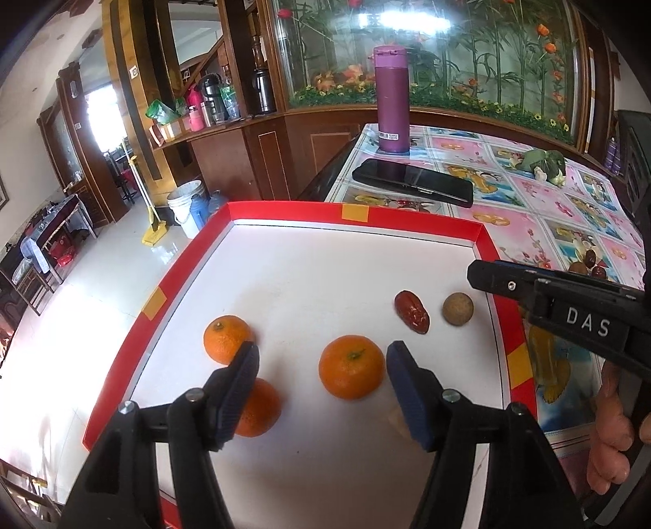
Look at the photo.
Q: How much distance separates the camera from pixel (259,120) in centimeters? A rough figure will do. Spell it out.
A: one hundred fifteen centimetres
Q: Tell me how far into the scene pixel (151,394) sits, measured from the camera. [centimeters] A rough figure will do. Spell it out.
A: thirteen centimetres
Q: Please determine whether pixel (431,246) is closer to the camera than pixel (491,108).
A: yep
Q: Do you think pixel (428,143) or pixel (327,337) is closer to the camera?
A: pixel (327,337)
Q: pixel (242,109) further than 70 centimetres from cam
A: yep
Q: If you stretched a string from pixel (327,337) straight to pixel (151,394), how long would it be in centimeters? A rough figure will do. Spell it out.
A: thirteen centimetres
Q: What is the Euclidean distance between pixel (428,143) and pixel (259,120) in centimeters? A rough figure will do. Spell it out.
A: one hundred seven centimetres
